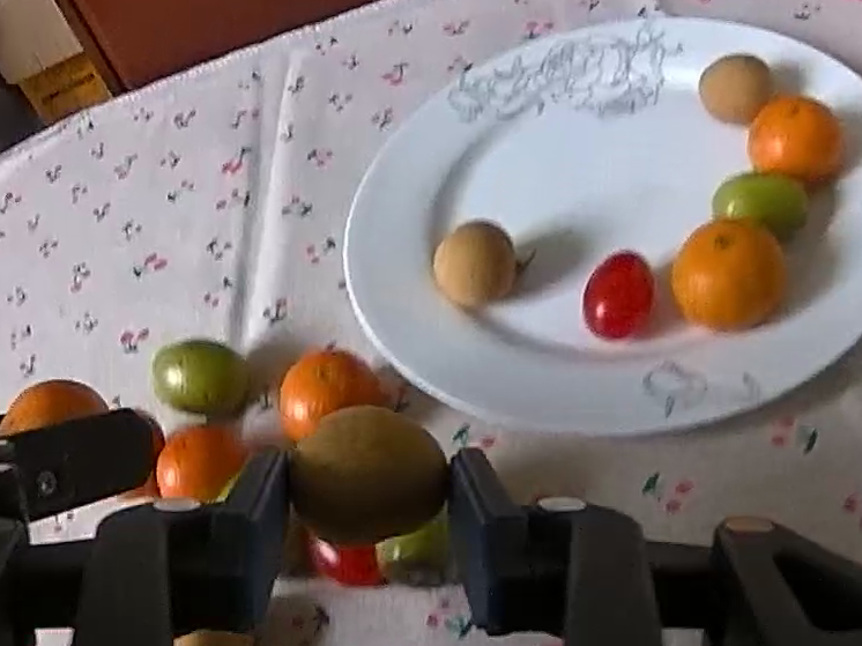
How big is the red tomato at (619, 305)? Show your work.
True size ≈ 2.7 cm
Opposite edges: (619, 252), (619, 340)
Size in the image = 340 − 252 = 88 px
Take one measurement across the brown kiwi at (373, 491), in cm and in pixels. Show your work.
True size ≈ 2.3 cm
Opposite edges: (347, 409), (388, 538)
Size in the image = √((388 − 347)² + (538 − 409)²) = 135 px
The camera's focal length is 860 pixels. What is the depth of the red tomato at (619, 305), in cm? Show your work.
Depth = focal length × true size / size in the image = 860 × 2.7 / 88 = 26.4 cm
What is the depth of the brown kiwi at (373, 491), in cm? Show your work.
Depth = focal length × true size / size in the image = 860 × 2.3 / 135 = 14.7 cm
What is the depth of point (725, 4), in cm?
35.9
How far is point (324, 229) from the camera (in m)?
0.35
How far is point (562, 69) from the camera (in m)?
0.35
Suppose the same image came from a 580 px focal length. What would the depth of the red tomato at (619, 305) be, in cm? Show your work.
Depth = focal length × true size / size in the image = 580 × 2.7 / 88 = 17.8 cm
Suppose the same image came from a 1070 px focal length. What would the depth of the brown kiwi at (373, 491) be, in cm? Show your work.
Depth = focal length × true size / size in the image = 1070 × 2.3 / 135 = 18.2 cm
